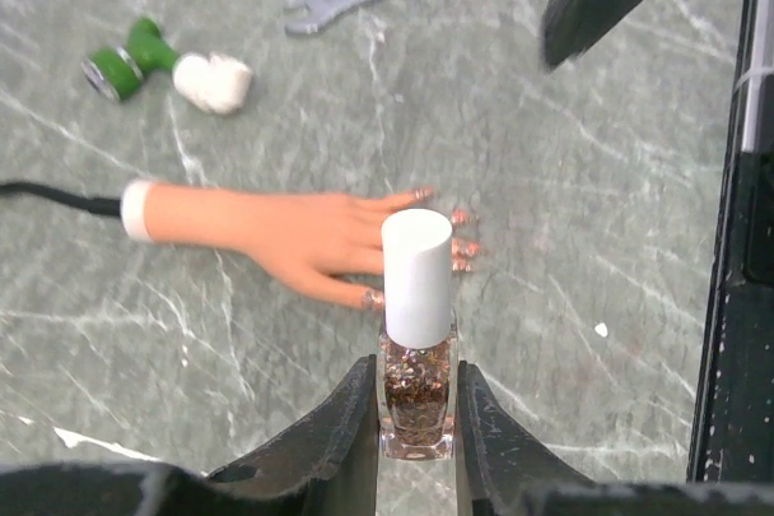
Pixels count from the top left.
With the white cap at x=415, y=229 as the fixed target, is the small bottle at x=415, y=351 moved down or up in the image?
up

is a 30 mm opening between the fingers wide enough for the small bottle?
Yes

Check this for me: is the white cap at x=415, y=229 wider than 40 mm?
No

